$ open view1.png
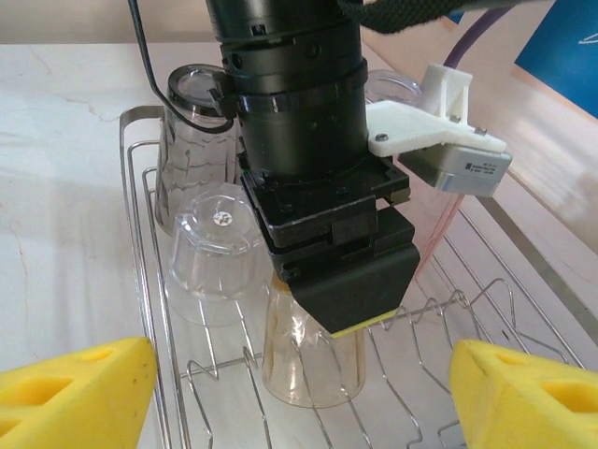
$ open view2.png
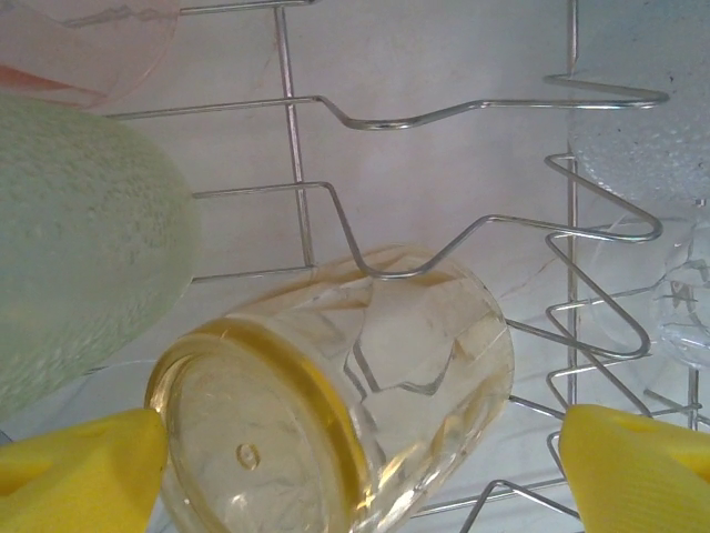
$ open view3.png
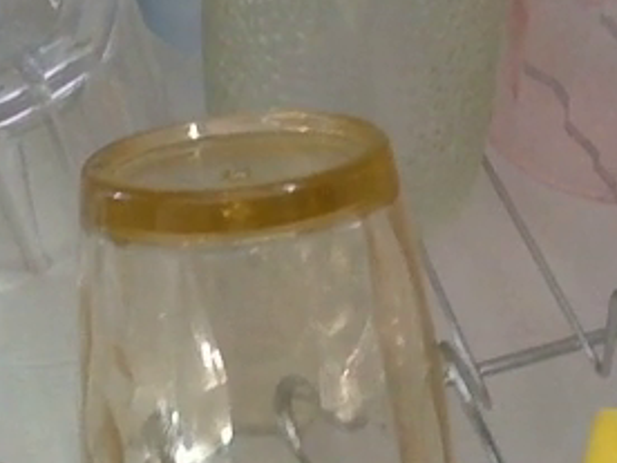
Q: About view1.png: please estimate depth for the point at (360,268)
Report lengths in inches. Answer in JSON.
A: {"answer_in": 6.3}
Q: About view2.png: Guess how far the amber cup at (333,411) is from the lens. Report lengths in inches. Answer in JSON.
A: {"answer_in": 3.1}
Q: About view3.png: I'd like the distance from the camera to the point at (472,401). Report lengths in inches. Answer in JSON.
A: {"answer_in": 9.7}
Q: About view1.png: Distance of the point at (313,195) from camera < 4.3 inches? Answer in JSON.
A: {"answer": false}
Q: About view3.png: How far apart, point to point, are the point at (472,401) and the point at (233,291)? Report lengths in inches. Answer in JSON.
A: {"answer_in": 4.8}
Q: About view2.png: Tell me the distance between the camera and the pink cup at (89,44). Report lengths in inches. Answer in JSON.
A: {"answer_in": 6.3}
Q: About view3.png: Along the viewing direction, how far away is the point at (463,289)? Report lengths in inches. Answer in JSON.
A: {"answer_in": 10.5}
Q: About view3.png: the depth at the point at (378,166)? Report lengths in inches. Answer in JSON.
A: {"answer_in": 6.0}
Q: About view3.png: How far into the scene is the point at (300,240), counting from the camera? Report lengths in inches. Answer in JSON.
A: {"answer_in": 5.7}
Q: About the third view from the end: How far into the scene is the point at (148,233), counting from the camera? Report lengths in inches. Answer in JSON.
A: {"answer_in": 14.6}
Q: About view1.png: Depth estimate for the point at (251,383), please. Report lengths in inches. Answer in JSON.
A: {"answer_in": 11.8}
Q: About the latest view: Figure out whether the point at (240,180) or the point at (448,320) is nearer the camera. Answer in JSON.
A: {"answer": "point at (240,180)"}
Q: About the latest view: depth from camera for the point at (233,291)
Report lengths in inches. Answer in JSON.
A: {"answer_in": 5.7}
